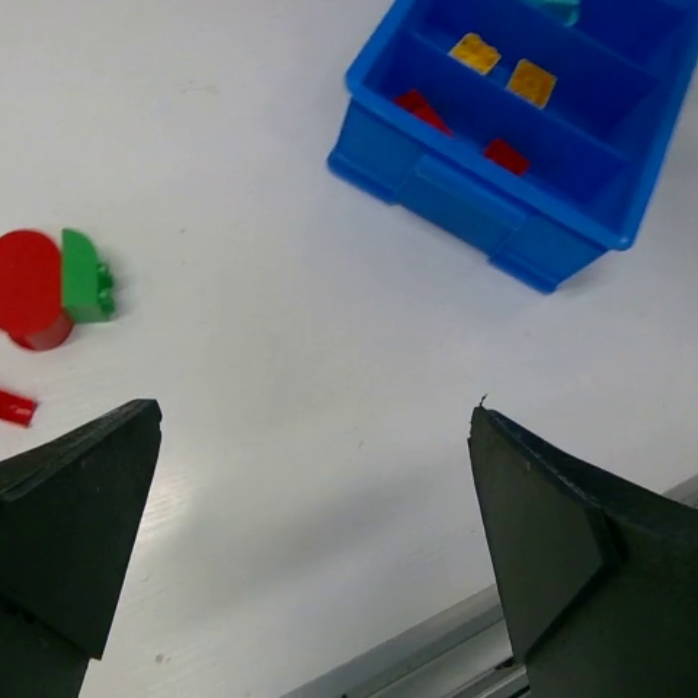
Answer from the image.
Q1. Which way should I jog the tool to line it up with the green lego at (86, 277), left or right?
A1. left

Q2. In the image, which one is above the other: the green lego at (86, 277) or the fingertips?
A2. the green lego at (86, 277)

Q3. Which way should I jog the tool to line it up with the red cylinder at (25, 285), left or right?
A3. left

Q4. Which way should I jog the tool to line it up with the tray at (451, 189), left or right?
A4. right

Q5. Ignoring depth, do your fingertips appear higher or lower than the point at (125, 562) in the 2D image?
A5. higher

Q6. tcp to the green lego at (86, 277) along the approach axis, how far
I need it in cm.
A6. approximately 15.2 cm

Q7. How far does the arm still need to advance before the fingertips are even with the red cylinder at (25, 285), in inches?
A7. approximately 5.6 in

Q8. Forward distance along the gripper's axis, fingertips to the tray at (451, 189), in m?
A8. approximately 0.218 m

